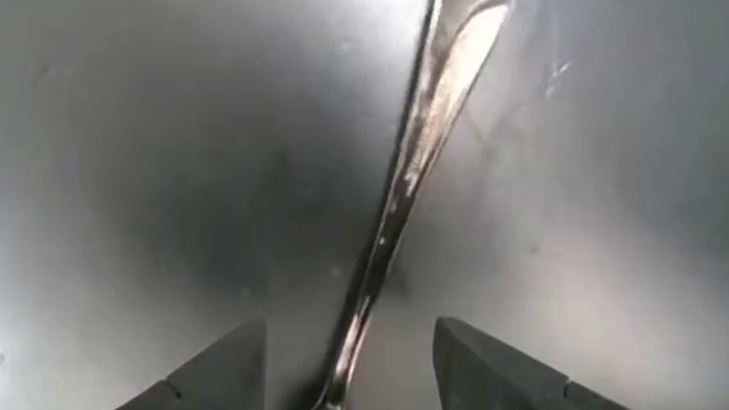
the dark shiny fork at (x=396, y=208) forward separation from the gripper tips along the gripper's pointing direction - 1.6 cm
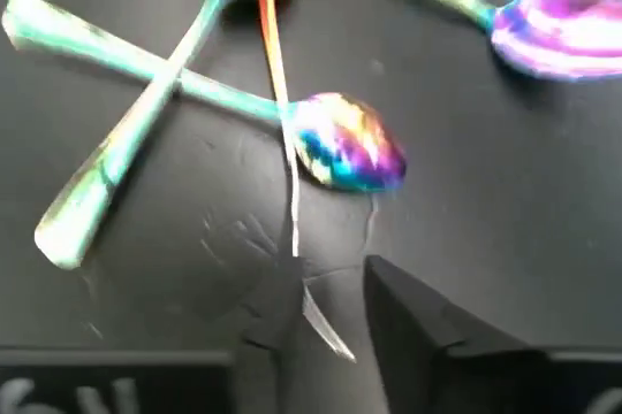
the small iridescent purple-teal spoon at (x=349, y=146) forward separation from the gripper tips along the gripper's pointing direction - 5.1 cm
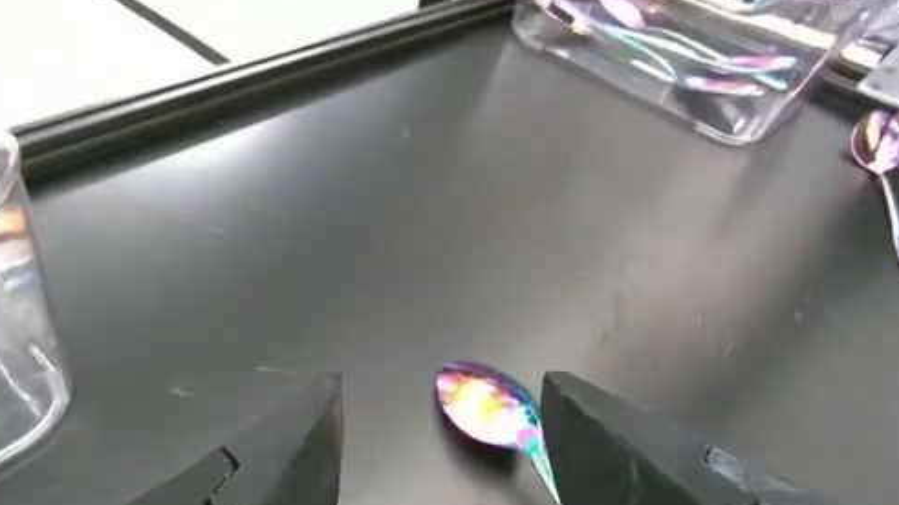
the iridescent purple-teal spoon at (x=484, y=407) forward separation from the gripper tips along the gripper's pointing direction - 11.8 cm
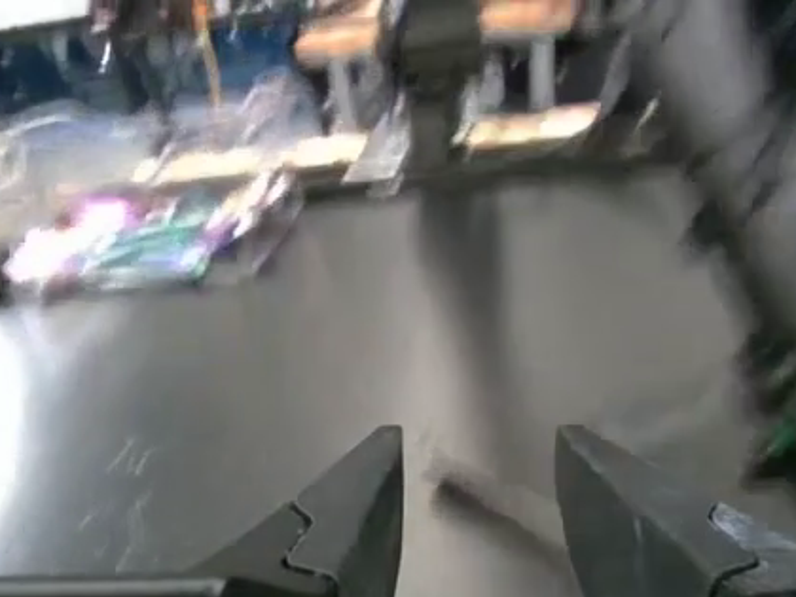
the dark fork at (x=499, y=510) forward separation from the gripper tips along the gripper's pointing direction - 10.6 cm
